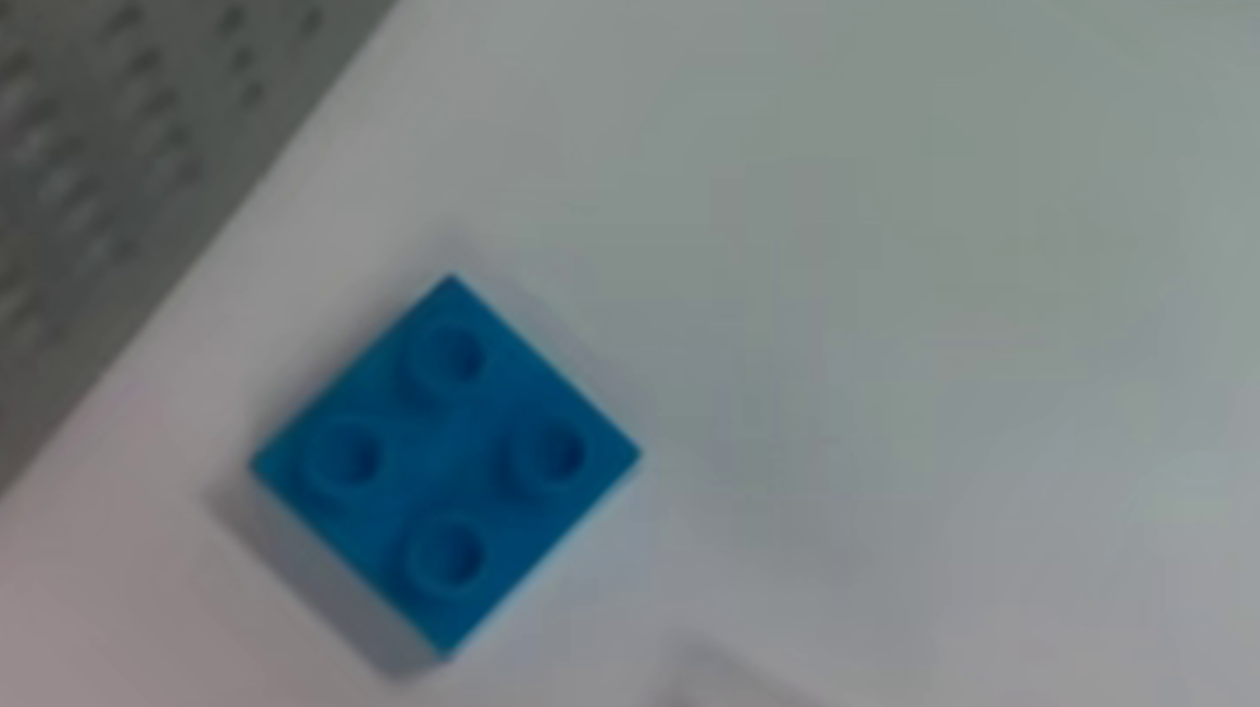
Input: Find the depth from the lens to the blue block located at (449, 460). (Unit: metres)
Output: Around 0.241 metres.
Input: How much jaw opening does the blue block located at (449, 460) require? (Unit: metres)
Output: That'd be about 0.030 metres.
